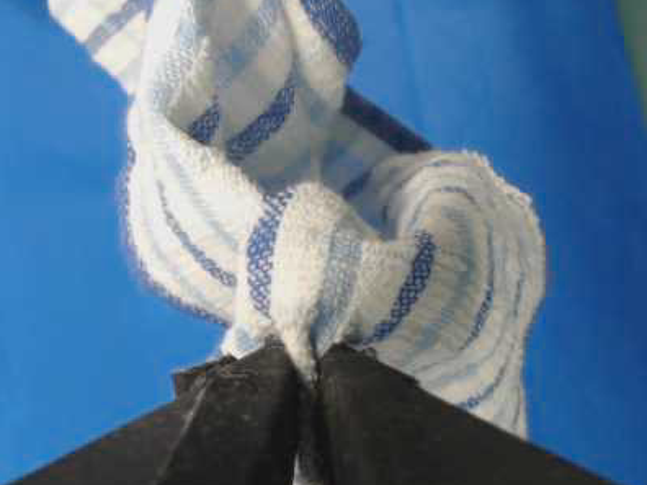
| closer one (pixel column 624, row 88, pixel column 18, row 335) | Pixel column 18, row 335. |
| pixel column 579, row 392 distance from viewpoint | 523 mm. |
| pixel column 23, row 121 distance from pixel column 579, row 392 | 297 mm. |
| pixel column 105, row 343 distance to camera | 479 mm. |
